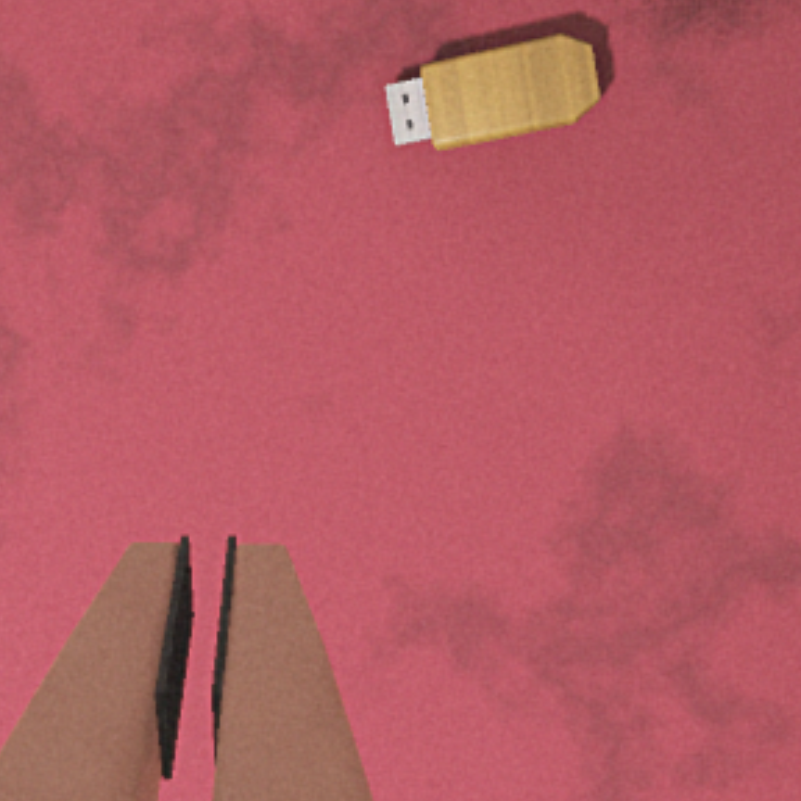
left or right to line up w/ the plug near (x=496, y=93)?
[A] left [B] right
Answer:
B
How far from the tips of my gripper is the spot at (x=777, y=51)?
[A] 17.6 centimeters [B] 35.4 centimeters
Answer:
A
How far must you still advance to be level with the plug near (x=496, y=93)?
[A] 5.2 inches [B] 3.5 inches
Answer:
A
